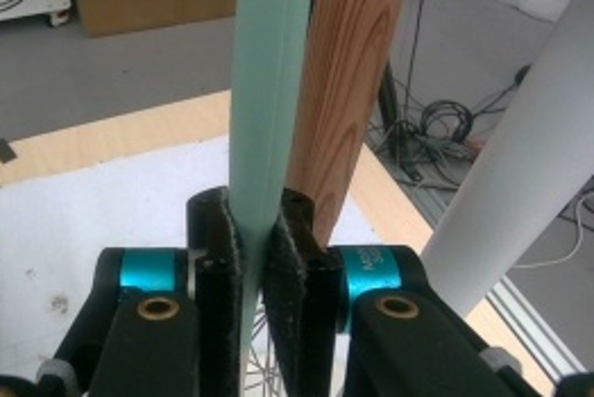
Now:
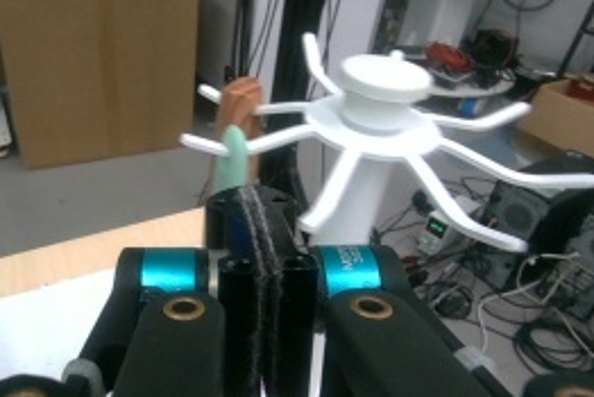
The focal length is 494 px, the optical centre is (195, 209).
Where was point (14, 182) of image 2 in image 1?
[75, 51]
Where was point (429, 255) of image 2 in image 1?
hidden
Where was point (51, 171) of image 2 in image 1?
[112, 39]
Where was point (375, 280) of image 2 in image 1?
on the gripper
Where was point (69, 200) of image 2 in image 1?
[131, 71]
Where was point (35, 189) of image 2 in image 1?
[96, 58]
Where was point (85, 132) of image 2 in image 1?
out of view
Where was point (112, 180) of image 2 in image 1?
[176, 49]
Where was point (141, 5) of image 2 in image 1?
out of view
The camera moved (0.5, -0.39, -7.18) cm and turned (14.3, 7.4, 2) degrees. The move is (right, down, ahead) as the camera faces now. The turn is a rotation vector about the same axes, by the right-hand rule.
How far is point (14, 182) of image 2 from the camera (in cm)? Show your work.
Match in image 1: (75, 51)
Lens distortion: small
With the camera's turn undone = (75, 51) rotated by (-14.3, -7.4, -2) degrees = (9, 181)
Disparity in x = 9 − 14 = -5 px, too small to triangulate
Estimated depth ≈ 191.4 cm
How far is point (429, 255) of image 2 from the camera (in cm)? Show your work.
Match in image 1: hidden, so can't triangulate
Estimated depth ≈ 164.8 cm
